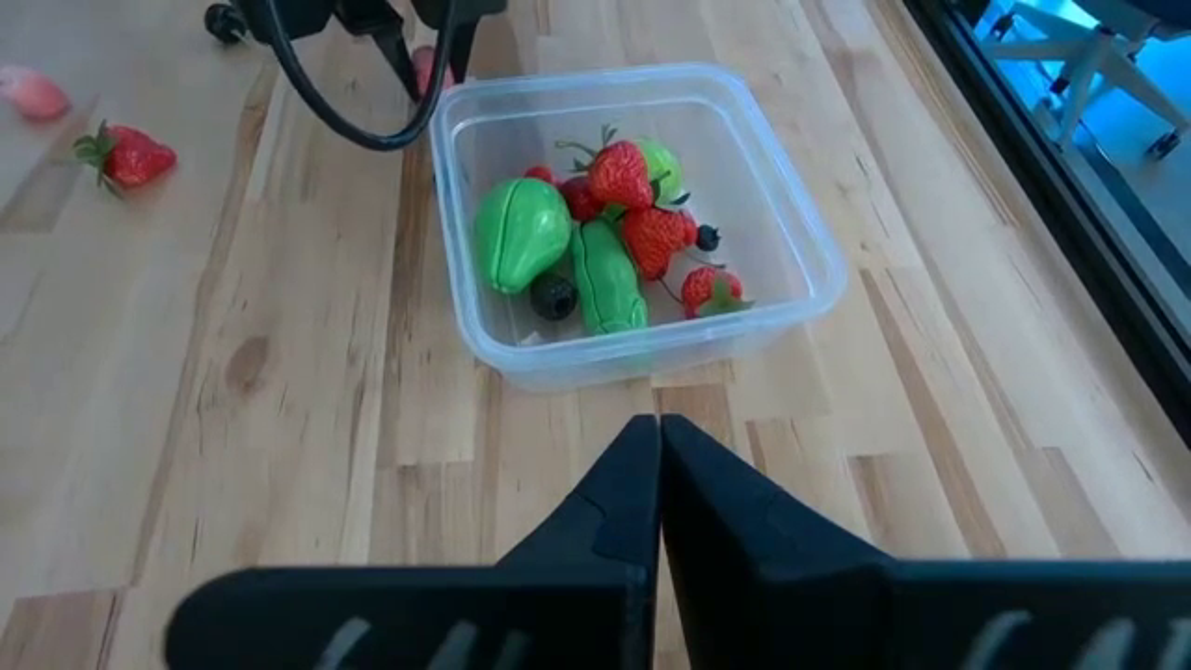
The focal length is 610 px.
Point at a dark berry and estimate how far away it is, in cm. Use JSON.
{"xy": [551, 291], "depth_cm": 31.5}
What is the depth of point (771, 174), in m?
0.31
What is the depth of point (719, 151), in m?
0.35
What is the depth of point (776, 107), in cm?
43.3
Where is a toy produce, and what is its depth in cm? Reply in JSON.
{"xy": [523, 216], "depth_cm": 30.3}
